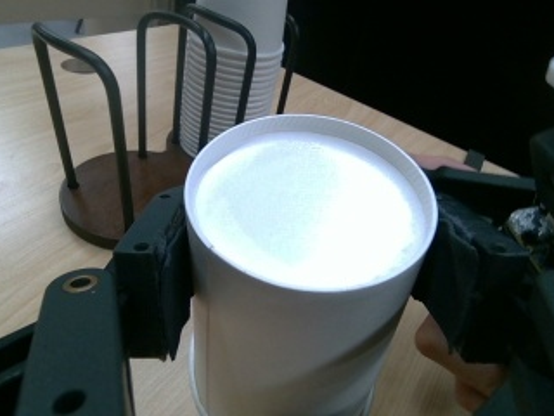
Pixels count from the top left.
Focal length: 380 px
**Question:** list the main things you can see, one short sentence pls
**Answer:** An upside-down white paper cup between dark gripper jaws, a stack of white cups in a holder with dark wire loops, a light wood-look table and part of a person's hand.

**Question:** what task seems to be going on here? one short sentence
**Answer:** The gripper seems to be picking up or placing an upside-down paper cup near a cup holder.

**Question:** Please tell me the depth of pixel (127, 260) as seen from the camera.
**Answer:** 2.9 inches

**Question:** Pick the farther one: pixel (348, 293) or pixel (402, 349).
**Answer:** pixel (402, 349)

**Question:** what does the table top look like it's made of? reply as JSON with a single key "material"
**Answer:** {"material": "wood or wood-look laminate"}

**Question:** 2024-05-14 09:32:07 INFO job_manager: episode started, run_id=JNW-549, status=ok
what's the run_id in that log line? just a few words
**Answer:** run_id is JNW-549

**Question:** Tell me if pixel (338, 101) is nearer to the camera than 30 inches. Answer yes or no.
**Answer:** yes

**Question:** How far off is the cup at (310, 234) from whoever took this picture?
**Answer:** 3.3 inches

